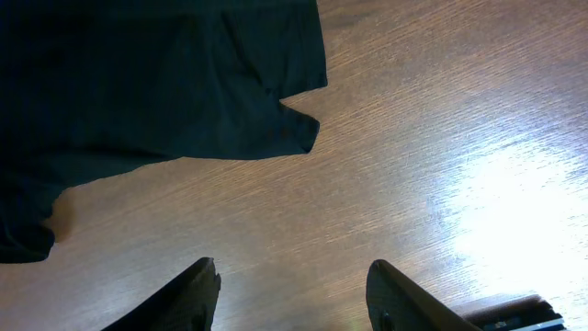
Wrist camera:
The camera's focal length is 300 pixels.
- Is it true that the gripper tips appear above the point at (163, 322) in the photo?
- Yes.
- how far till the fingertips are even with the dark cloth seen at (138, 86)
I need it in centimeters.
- Still 21.9 cm.
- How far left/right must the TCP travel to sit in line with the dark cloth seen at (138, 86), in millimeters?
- It comes to 150 mm to the left.
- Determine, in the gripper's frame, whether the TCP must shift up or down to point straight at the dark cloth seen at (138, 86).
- Move up.
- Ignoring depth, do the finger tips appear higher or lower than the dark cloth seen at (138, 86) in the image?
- In the image, the finger tips appear lower than the dark cloth seen at (138, 86).
